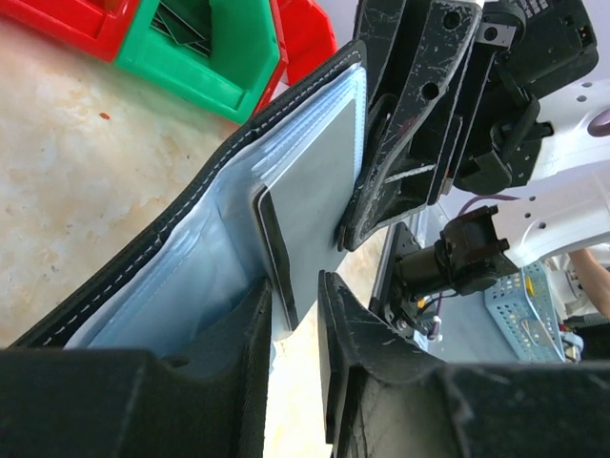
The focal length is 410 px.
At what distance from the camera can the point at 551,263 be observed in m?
1.329

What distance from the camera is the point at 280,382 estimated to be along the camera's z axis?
335mm

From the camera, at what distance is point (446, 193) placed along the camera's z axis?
0.234 metres

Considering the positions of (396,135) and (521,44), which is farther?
(521,44)

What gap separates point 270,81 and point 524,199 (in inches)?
12.13

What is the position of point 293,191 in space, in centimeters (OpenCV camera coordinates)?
(-0.4, -1.1, 12.5)

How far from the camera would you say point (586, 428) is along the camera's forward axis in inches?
1.23

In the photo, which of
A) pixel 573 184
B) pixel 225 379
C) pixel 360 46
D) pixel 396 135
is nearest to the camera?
pixel 225 379

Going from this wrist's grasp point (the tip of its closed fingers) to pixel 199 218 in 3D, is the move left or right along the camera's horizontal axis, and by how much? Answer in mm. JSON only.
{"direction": "left", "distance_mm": 25}

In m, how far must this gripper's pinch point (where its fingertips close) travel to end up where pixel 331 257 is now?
0.031

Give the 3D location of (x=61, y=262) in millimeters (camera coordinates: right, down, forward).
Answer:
(-139, 19, 232)

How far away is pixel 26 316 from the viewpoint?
210 millimetres

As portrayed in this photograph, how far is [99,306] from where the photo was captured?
8.6cm

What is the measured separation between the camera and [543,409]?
0.032 m

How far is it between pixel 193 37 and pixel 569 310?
1.520m

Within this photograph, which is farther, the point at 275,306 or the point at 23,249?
the point at 23,249

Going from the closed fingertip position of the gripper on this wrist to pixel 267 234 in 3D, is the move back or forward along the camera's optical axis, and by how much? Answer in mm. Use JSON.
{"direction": "back", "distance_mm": 28}

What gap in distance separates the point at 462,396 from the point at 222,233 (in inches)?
3.26

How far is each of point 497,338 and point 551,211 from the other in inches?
19.55

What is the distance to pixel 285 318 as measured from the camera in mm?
157

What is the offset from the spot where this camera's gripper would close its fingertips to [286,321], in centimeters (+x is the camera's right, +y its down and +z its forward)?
(-0.6, 1.6, 1.0)

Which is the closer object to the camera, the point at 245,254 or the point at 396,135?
the point at 245,254

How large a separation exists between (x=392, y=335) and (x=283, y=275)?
0.185ft

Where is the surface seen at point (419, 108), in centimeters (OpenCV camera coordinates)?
(5.2, -5.4, 18.6)

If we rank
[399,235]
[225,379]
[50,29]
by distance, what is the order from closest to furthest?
[225,379] < [50,29] < [399,235]

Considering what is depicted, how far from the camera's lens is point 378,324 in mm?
98

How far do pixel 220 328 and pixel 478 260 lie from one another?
0.434 metres
